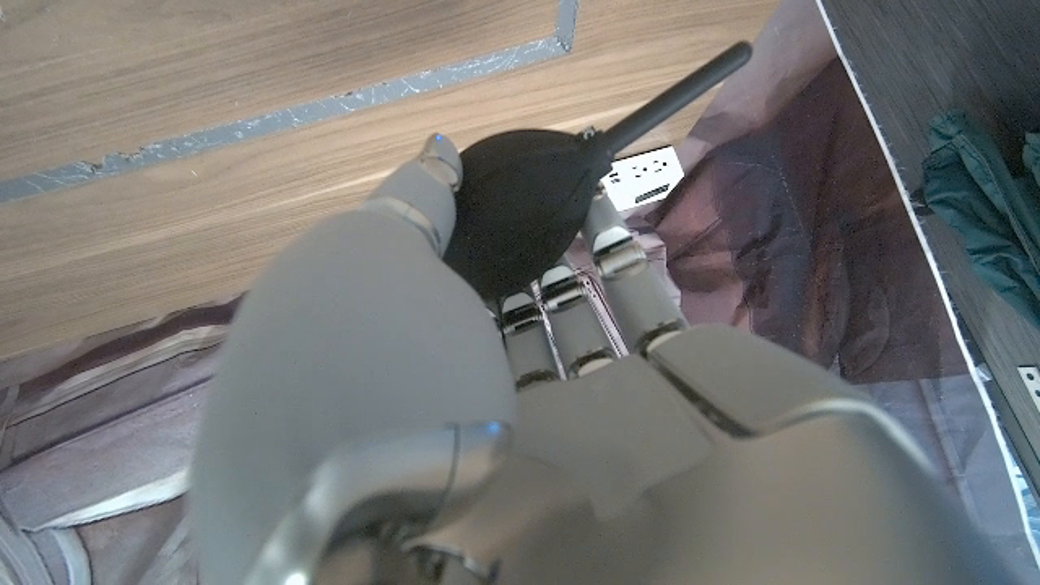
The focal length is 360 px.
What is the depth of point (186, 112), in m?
0.26
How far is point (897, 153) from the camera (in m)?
1.18
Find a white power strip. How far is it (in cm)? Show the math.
Location: (644, 177)
Edge pixels: (636, 154), (650, 201)
Apparent size = sqrt((650 - 636)^2 + (201 - 154)^2) = 49 px
Actual size: about 6.9 cm
Distance = focal length * actual size / apparent size = 360 * 6.9 / 49 = 50.7 cm
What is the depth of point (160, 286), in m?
0.45
